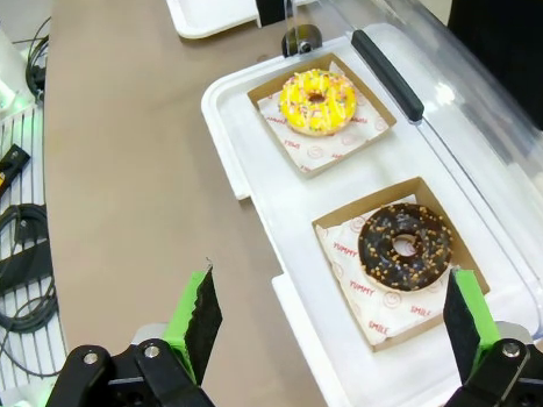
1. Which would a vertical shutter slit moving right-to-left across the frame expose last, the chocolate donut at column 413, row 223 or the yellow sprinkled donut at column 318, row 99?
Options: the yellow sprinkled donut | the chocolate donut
the yellow sprinkled donut
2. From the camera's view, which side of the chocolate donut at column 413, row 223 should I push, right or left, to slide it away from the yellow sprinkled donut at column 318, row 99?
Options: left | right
left
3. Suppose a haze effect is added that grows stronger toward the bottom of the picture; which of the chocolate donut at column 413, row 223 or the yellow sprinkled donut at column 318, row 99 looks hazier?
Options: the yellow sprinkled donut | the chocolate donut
the chocolate donut
